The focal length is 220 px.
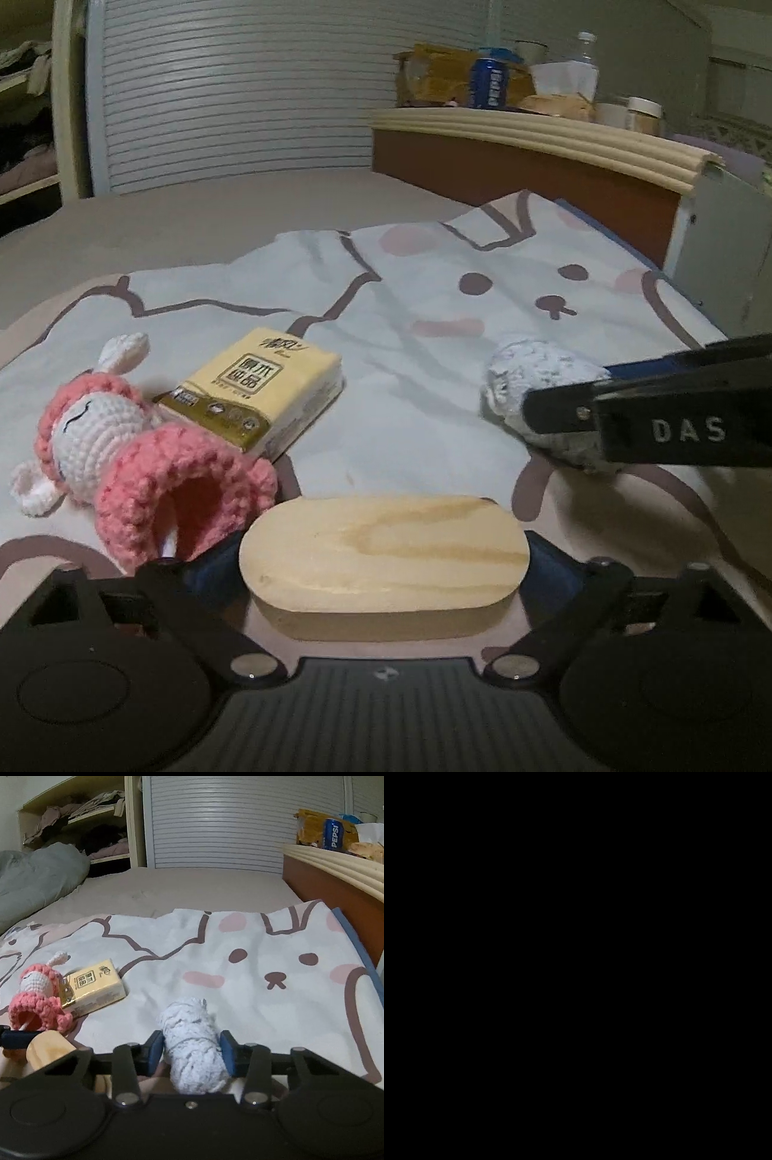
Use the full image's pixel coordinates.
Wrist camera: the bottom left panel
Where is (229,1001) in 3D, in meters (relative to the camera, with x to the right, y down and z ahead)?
(0.036, 0.032, 0.208)

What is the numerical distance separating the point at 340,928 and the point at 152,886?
1.861 ft

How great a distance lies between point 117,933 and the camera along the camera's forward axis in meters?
0.36

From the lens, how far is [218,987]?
0.23 m

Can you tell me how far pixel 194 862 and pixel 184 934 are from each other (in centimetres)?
69.8

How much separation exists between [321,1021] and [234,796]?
91.7 cm

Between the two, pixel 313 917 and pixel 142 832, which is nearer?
pixel 313 917

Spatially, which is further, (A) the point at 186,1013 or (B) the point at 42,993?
(B) the point at 42,993

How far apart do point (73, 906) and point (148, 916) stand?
326mm

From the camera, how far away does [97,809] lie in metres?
0.79

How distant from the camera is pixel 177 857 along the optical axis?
35.03 inches

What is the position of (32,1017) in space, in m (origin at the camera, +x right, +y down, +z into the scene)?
(-0.158, 0.046, 0.171)

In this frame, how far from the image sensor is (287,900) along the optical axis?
483 millimetres

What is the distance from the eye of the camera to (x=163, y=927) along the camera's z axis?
0.35 meters

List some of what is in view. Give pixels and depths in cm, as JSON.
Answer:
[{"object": "fluffy grey yarn ball", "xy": [193, 1048], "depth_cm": 11.6}, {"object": "bunny blanket", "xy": [248, 959], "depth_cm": 24.5}]

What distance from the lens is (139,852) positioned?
88.3cm

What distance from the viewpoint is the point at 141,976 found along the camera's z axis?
248mm

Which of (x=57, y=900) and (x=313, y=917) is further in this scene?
(x=57, y=900)
